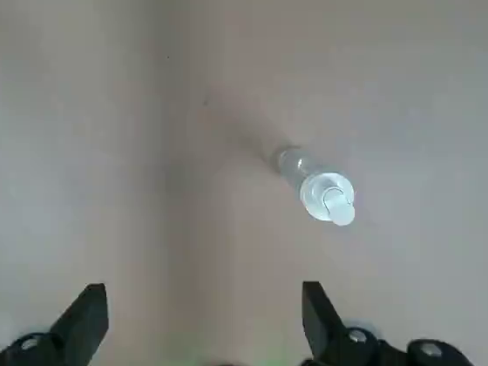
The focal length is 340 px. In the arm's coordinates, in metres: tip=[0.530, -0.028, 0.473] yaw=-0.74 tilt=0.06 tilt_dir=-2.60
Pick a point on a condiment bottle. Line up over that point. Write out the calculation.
Condiment bottle: at (320, 190)
Where the gripper would land: (226, 152)
Offset right in the image ≈ 0.113 m
Offset up in the image ≈ -0.016 m
Image right, in the arm's axes = (cos(yaw), sin(yaw)) = (cos(-0.74), sin(-0.74)) = (0.738, -0.674)
Image up, in the arm's axes = (-sin(yaw), cos(yaw)) = (0.674, 0.738)
Move = offset right × image right + offset up × image up = 0.113 × (0.738, -0.674) + (-0.016) × (0.674, 0.738) = (0.073, -0.088) m
Goal = tip + move = (0.530, -0.028) + (0.073, -0.088) = (0.603, -0.116) m
Distance to move = √(0.073² + (-0.088)²) = 0.114 m
Lined up already (within 0.02 m)? 0.114 ≥ 0.02, so no
